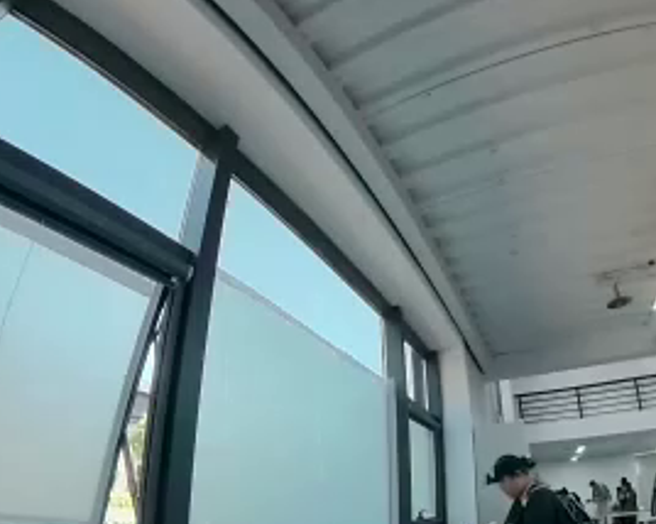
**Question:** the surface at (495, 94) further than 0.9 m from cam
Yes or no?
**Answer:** yes

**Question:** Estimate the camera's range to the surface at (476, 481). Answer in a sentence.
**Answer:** I'd estimate 2.43 m.

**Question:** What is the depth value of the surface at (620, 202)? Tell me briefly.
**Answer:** Looks like 2.06 m.

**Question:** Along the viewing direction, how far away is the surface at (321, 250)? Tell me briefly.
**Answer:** 2.07 m, roughly.

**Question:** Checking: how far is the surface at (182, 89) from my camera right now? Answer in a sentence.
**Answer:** That's 1.42 m.

